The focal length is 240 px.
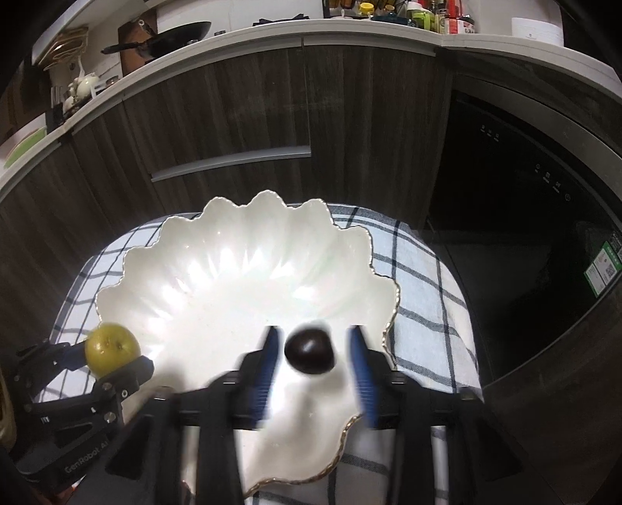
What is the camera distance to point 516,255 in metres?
0.344

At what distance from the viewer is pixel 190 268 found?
25.5 cm

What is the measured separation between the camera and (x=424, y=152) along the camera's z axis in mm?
638

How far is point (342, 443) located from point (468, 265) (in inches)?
23.72

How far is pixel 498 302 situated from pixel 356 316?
0.442 m

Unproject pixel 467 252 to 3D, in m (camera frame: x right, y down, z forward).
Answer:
(0.409, -0.040, 0.549)

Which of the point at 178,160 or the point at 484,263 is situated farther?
the point at 178,160

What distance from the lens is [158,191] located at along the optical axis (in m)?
0.727

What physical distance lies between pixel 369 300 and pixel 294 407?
0.101 m

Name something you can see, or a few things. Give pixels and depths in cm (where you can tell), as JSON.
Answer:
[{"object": "plum", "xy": [309, 352], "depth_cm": 11.7}, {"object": "green label", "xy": [605, 268]}]

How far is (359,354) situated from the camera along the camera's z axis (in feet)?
0.299

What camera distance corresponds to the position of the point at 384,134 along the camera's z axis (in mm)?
605

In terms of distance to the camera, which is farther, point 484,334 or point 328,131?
point 328,131

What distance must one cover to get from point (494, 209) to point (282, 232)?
0.461m

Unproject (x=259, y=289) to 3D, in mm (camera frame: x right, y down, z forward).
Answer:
(-58, 24, 247)

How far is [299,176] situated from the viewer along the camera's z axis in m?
0.722

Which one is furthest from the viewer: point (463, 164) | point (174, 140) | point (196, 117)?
point (174, 140)

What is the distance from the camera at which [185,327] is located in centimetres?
22.1
